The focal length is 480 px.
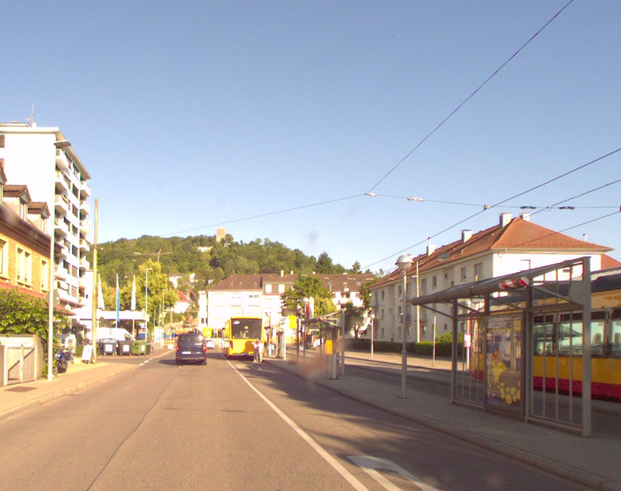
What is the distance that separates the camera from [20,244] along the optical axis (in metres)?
24.0

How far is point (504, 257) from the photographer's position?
169 ft

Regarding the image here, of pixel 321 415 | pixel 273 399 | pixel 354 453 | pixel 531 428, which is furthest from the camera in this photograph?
pixel 273 399

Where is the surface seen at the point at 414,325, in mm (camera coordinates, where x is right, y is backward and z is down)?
(12932, -66898, 10687)

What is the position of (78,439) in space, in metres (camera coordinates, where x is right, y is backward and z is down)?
(-3.66, -6.65, 2.98)

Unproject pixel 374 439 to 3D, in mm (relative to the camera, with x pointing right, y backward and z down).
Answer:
(986, -7615, 3036)

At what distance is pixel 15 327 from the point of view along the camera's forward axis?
49.7 ft

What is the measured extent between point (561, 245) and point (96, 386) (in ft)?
157

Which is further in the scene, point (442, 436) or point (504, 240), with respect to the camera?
point (504, 240)

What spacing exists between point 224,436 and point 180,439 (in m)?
0.78

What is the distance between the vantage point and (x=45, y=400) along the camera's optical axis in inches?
432

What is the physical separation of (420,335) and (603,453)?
49.2 m

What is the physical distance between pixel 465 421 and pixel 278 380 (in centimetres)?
1040

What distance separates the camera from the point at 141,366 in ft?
92.7

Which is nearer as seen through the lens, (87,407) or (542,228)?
(87,407)

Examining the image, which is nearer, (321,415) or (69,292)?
(321,415)

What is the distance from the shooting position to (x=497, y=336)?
10.5 m

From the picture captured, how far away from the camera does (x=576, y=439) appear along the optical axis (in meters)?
7.84

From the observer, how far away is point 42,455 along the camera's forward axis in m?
5.50

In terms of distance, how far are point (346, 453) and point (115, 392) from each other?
31.8ft

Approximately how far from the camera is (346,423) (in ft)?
29.8

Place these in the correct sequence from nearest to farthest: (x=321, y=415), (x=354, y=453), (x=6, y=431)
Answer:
1. (x=354, y=453)
2. (x=6, y=431)
3. (x=321, y=415)

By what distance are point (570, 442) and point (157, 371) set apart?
1963 centimetres
